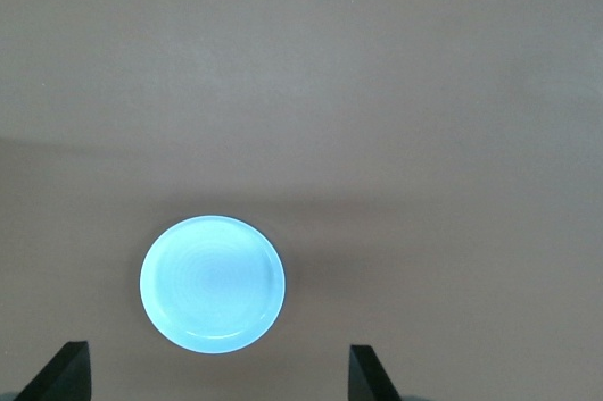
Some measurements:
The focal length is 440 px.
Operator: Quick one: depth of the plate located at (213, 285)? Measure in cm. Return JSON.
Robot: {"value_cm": 58.0}
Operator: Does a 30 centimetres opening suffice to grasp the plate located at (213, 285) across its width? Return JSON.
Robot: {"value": true}
